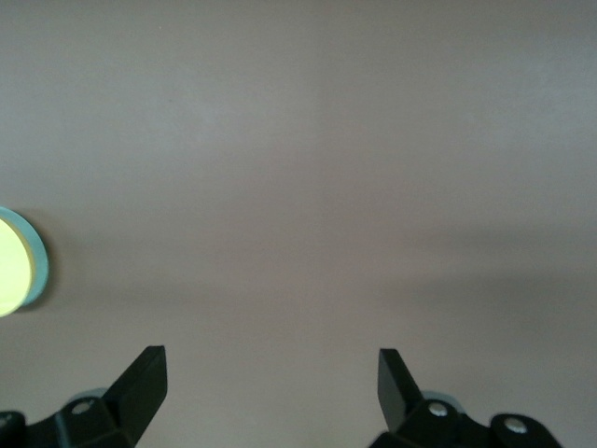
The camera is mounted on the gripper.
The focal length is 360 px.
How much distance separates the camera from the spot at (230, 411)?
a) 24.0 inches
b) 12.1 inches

a

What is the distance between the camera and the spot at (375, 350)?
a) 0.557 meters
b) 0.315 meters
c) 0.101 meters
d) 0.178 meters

a

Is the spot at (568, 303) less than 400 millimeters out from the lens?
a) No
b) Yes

a

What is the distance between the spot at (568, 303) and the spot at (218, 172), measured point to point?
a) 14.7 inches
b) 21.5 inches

b

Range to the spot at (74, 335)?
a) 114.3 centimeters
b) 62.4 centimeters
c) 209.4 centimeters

b

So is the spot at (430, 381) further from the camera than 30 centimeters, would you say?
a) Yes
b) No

a

